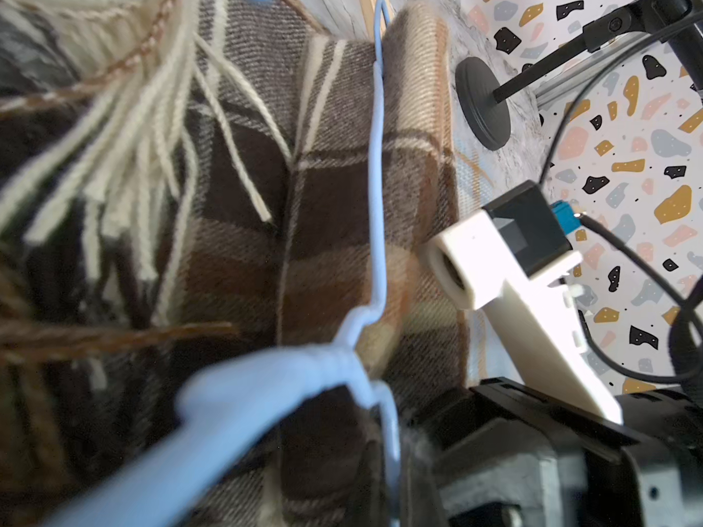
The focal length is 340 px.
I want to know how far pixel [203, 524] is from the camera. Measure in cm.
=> 11.7 cm
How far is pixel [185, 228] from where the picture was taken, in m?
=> 0.130 m
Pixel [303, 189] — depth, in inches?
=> 6.2 in
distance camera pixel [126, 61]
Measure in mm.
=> 115 mm
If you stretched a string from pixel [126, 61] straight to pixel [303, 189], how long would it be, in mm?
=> 68 mm
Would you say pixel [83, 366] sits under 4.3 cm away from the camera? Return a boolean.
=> false
